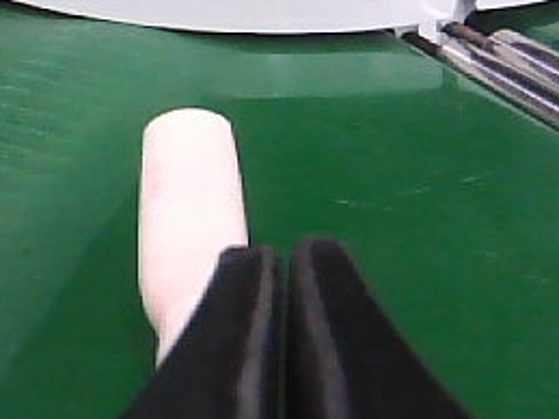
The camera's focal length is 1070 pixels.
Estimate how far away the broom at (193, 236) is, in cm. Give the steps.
Actual size ≈ 3.8 cm
Opposite edges: (139, 236), (247, 236)
Size in pixels = 247 - 139 = 108 px
Distance from the camera = focal length × actual size / size in pixels = 1070 × 3.8 / 108 = 37.6 cm
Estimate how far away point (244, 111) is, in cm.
60.0
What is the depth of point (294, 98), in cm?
62.3
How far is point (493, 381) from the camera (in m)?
0.40
